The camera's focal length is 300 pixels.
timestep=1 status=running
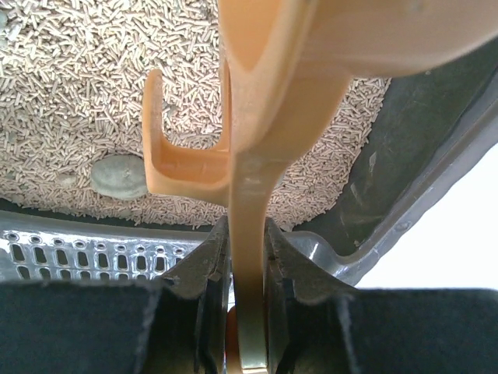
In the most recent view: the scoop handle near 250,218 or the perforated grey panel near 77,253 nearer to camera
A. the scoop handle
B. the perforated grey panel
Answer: A.
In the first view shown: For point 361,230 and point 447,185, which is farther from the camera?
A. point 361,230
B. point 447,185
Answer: A.
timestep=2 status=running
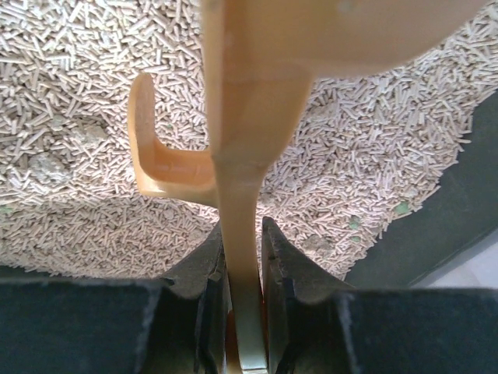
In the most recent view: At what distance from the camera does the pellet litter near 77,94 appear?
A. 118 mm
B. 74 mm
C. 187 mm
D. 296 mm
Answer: A.
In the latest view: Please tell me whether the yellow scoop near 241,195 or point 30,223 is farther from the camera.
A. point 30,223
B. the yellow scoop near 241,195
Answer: A.
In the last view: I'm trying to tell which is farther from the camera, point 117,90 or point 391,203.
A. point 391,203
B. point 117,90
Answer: A.
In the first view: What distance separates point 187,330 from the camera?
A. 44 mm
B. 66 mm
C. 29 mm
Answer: A.
